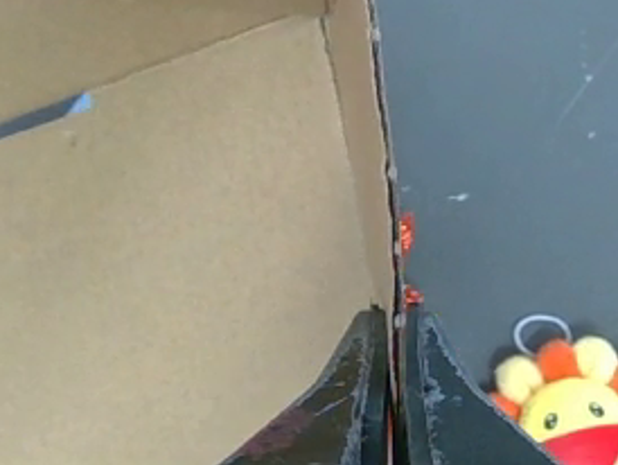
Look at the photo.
Q1. How far would I have to move to get from the spot at pixel <540, 116> to the spot at pixel <177, 407> in a straight line? I need it in inches. Number only.
A1. 6.7

Q2. Which would the camera see as farther away: the spot at pixel <540, 116> or the spot at pixel <32, 44>?
A2. spot at pixel <540, 116>

Q3. Which lies at the greater depth: the spot at pixel <177, 407> or the spot at pixel <589, 439>?
A3. spot at pixel <589, 439>

Q4. Give me the range from the camera to the spot at pixel <355, 344>. I need it in inches. Number only.
A4. 5.1

